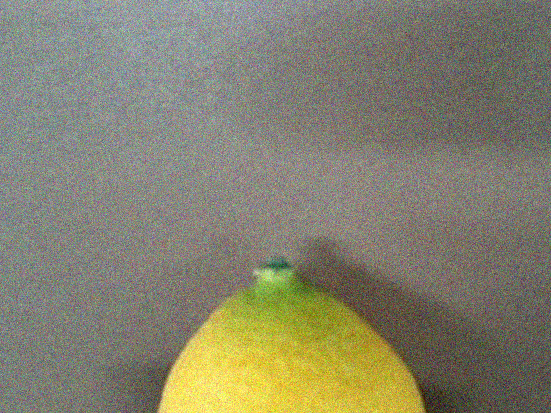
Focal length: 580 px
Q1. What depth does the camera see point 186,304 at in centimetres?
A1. Around 15.6 centimetres.

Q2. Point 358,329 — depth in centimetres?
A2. Around 12.2 centimetres.

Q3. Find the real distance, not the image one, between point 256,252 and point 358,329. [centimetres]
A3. Around 3.8 centimetres.

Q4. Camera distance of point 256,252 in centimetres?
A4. Around 14.8 centimetres.

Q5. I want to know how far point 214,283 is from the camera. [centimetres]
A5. Around 15.3 centimetres.

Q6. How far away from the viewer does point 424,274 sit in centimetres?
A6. Around 14.2 centimetres.

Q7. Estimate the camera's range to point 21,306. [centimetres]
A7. Around 16.5 centimetres.

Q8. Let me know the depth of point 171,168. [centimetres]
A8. Around 14.8 centimetres.

